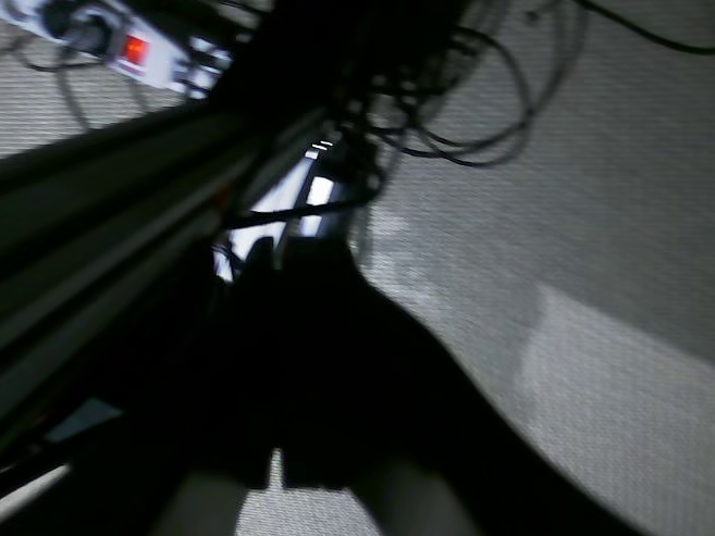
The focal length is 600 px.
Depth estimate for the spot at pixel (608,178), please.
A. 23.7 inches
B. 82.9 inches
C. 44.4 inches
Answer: A
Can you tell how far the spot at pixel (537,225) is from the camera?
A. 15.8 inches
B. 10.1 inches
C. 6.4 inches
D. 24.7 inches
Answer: D
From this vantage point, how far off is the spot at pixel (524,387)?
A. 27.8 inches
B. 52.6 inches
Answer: A
